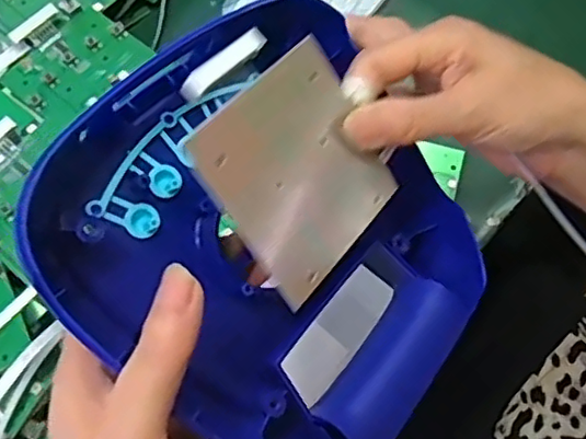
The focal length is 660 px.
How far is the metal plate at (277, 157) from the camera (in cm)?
26.1
